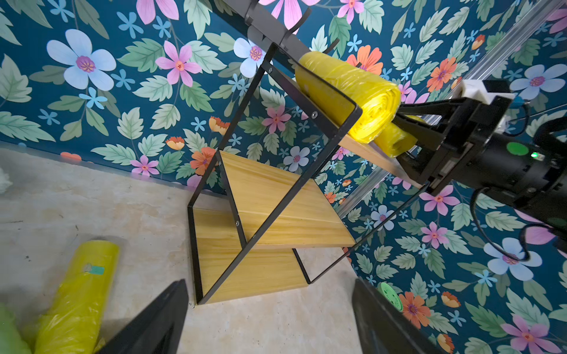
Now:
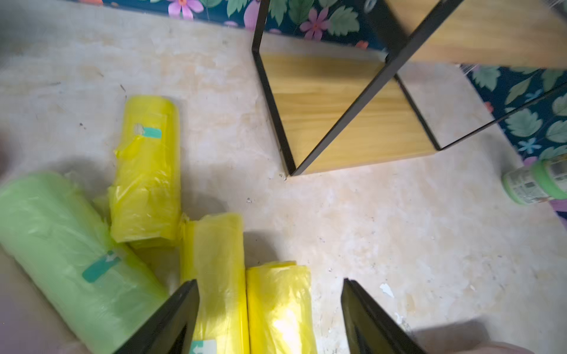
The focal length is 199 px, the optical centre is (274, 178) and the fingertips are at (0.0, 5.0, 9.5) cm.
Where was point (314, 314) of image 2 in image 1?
out of view
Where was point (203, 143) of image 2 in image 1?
[132, 276]
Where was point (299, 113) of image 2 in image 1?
[213, 253]
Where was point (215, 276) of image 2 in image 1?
out of view
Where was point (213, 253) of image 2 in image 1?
out of view
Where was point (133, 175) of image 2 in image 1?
[71, 305]
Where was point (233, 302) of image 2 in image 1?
out of view
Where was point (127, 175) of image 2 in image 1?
[66, 305]
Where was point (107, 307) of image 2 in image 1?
out of view
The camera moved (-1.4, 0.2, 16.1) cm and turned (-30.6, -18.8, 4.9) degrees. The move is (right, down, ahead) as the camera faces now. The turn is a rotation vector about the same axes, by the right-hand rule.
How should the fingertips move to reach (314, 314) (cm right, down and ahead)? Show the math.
Same point in image 1: out of view, so can't triangulate
Estimated depth ≈ 20.3 cm
Right of the camera ≈ 4.2 cm
Down from the camera ≈ 13.1 cm
Offset = (right, down, depth) - fingertips = (4.2, 13.1, 20.3) - (0.0, 5.0, 9.5) = (4.2, 8.1, 10.8) cm
Between the fingers? no
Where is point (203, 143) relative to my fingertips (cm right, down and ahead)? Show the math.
Same point in image 1: (132, 276)
Lens distortion: small, but non-square pixels can throw off triangulation
Estimated depth ≈ 24.3 cm
Right of the camera ≈ -8.6 cm
Down from the camera ≈ -4.0 cm
Offset = (right, down, depth) - fingertips = (-8.6, -4.0, 24.3) - (0.0, 5.0, 9.5) = (-8.6, -9.0, 14.8) cm
Between the fingers? no
